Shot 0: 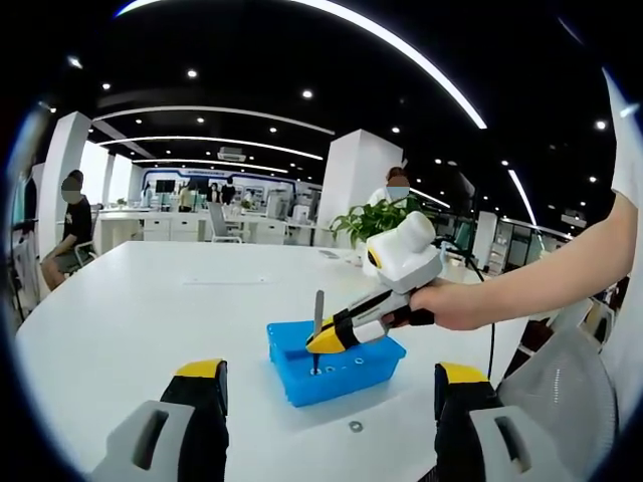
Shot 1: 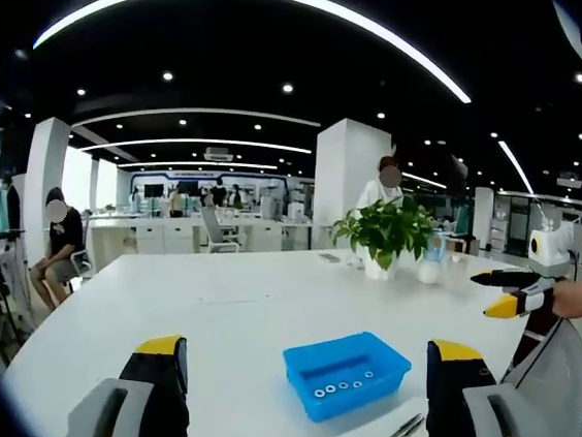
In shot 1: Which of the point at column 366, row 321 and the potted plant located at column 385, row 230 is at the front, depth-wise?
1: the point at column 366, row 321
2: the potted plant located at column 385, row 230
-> 1: the point at column 366, row 321
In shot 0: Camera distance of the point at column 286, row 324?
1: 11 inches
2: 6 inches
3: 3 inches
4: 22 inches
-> 1: 11 inches
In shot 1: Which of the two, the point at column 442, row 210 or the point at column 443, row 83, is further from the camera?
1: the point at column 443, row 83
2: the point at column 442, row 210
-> 2: the point at column 442, row 210
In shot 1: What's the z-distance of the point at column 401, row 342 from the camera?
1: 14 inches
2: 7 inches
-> 1: 14 inches
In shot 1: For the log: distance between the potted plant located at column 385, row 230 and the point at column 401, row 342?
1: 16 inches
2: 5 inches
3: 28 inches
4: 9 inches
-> 1: 16 inches
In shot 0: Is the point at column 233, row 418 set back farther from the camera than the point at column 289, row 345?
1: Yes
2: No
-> 2: No
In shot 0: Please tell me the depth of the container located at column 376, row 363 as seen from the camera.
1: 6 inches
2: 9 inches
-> 2: 9 inches
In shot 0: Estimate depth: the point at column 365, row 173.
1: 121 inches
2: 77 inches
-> 1: 121 inches
